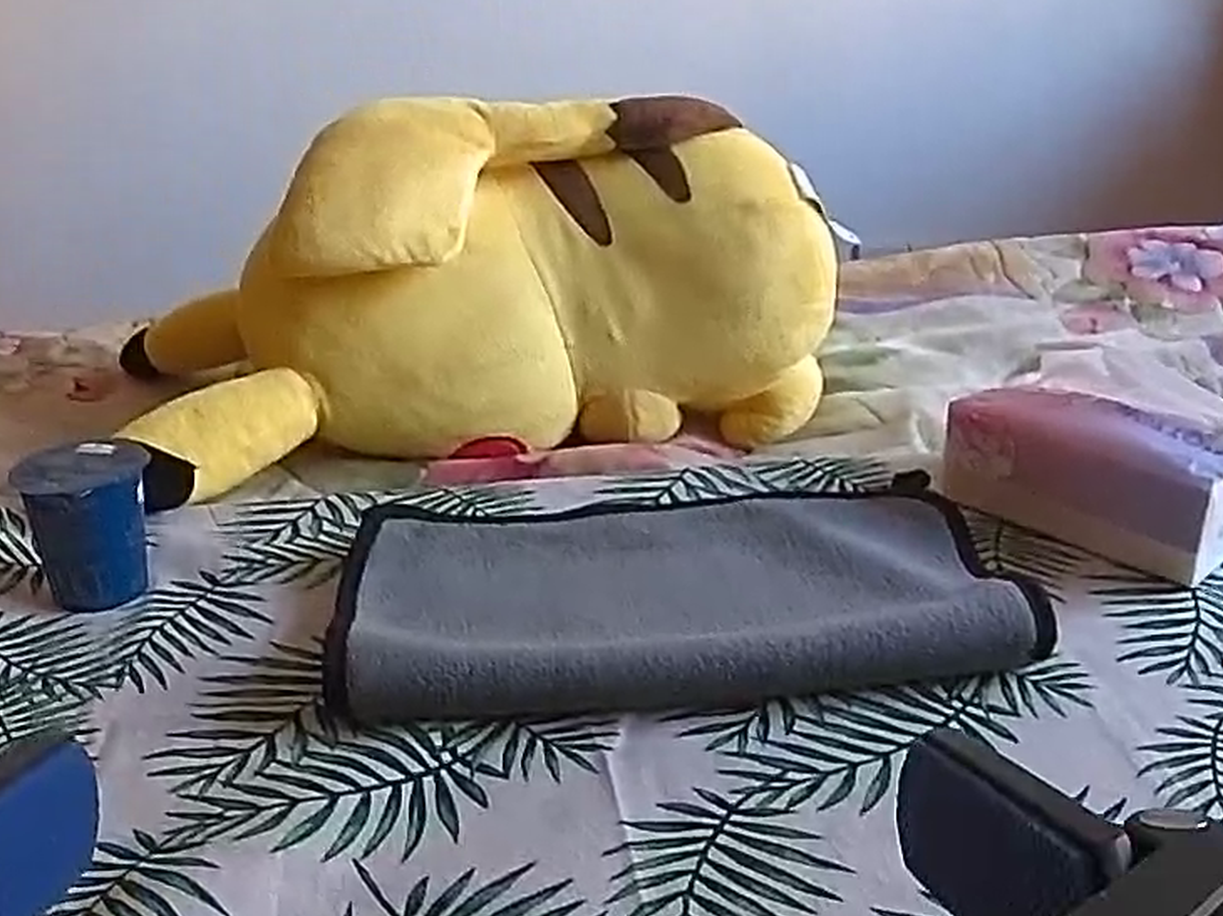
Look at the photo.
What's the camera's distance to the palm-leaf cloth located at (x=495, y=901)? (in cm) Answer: The depth is 35.7 cm.
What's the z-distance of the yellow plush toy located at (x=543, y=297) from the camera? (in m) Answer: I'd estimate 0.735 m.
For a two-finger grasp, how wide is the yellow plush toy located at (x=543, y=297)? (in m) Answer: Roughly 0.216 m.
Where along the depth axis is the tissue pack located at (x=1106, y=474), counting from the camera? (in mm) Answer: Somewhere near 529 mm.
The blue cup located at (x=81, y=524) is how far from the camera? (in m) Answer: Around 0.527 m.
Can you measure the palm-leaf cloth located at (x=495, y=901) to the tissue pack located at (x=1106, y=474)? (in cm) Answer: The distance is about 35.1 cm.
